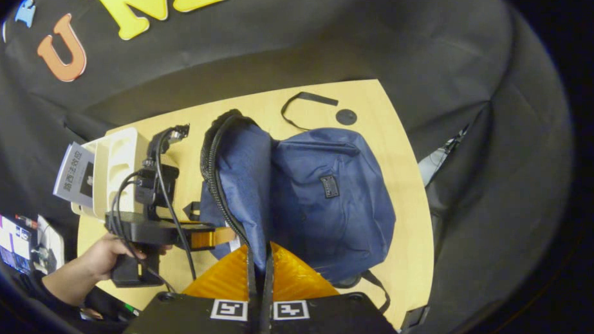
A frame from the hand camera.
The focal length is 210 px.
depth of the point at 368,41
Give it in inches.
16.2 in
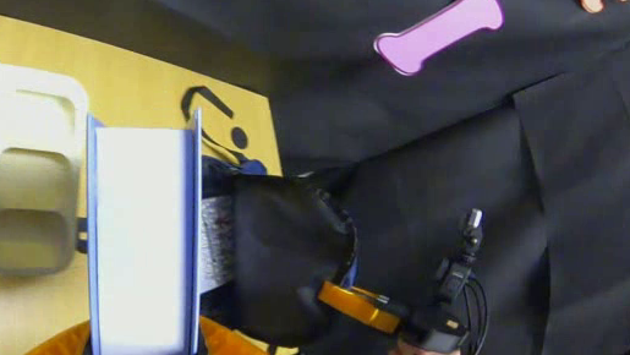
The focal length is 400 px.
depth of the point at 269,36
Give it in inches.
26.8 in
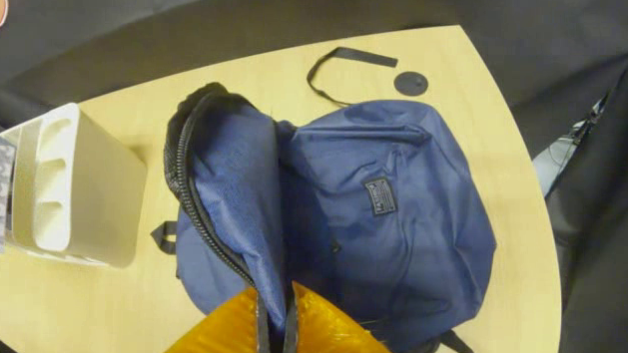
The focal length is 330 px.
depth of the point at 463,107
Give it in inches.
17.6 in
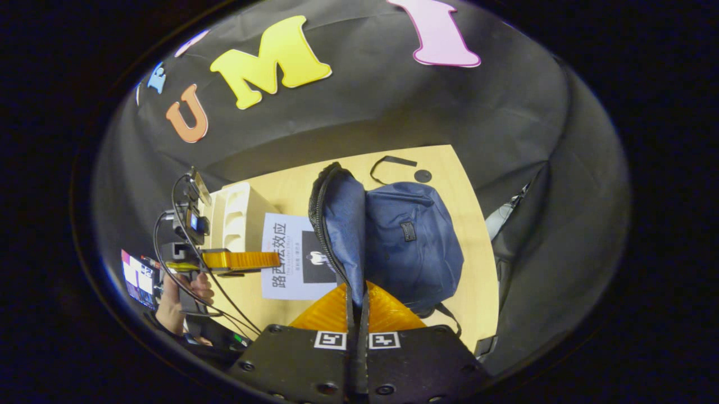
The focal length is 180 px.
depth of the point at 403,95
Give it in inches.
15.8 in
